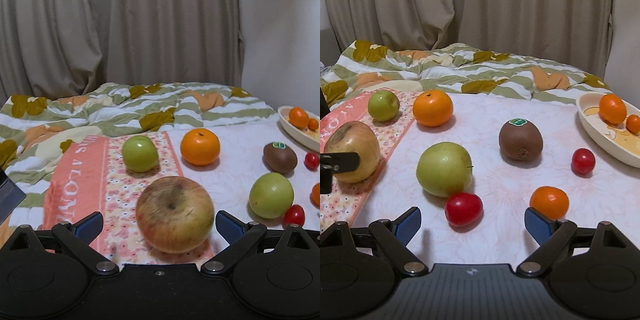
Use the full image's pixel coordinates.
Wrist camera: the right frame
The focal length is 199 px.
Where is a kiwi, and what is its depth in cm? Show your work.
Position in the image: (520, 140)
Endpoints: (498, 140), (543, 140)
Apparent span = 543 - 498 = 45 px
Real span ≈ 5.2 cm
Distance from the camera = focal length · real span / apparent span = 199 · 5.2 / 45 = 23.0 cm
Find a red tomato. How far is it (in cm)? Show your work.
Position in the image: (463, 208)
Endpoints: (445, 215), (483, 206)
Apparent span = √((483 - 445)² + (215 - 206)²) = 39 px
Real span ≈ 3.4 cm
Distance from the camera = focal length · real span / apparent span = 199 · 3.4 / 39 = 17.3 cm
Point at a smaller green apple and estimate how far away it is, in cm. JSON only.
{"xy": [383, 105], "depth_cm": 27.6}
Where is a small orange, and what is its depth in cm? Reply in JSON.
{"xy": [550, 203], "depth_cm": 16.2}
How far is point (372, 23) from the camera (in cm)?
107.8
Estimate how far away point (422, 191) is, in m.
0.206
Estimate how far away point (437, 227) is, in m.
0.178
